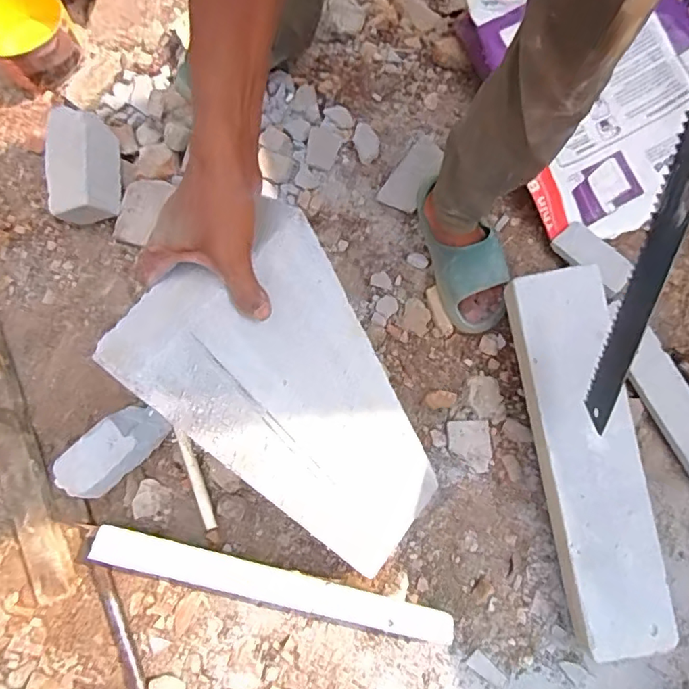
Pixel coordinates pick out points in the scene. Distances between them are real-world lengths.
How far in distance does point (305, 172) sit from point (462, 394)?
1.684 ft

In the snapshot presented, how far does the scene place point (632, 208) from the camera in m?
0.99

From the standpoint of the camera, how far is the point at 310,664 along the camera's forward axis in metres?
0.84

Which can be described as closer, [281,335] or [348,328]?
[281,335]

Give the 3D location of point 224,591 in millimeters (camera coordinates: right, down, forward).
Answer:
(-201, 416, 861)

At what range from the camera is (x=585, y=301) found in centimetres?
82.0

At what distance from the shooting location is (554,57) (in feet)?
1.83

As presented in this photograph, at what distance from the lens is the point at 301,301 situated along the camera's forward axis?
0.48m

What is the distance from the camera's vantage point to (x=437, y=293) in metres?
0.98

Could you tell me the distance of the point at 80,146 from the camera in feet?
3.16

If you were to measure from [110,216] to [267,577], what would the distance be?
70.5 centimetres

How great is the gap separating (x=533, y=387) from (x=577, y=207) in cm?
38.4

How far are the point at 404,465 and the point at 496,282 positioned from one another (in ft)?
1.28

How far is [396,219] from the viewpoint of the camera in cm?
103.4

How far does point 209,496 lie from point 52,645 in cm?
38.8

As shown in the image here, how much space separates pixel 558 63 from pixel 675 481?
0.69m

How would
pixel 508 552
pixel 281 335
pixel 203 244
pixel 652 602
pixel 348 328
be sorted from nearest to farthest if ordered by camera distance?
pixel 203 244 → pixel 281 335 → pixel 348 328 → pixel 652 602 → pixel 508 552

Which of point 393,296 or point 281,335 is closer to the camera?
point 281,335

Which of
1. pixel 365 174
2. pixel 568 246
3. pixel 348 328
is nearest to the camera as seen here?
pixel 348 328

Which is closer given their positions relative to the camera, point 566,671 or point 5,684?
point 566,671

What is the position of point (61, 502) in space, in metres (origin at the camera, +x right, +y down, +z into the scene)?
(-0.505, 0.283, 0.934)

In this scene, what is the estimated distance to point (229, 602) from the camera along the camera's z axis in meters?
0.88

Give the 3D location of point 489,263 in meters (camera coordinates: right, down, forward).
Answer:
(0.255, -0.141, 0.945)
